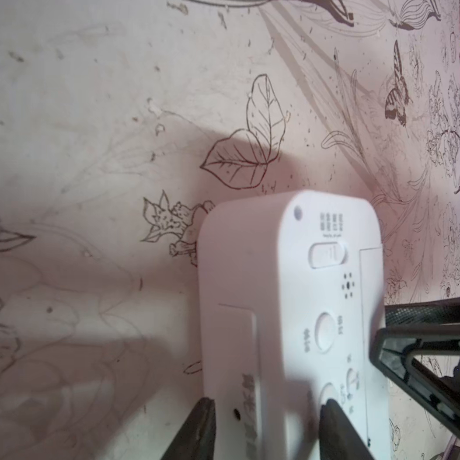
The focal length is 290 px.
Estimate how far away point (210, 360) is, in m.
0.105
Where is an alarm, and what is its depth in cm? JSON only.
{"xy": [290, 309], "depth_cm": 8.7}
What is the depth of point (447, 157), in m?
0.453
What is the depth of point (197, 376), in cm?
11.8
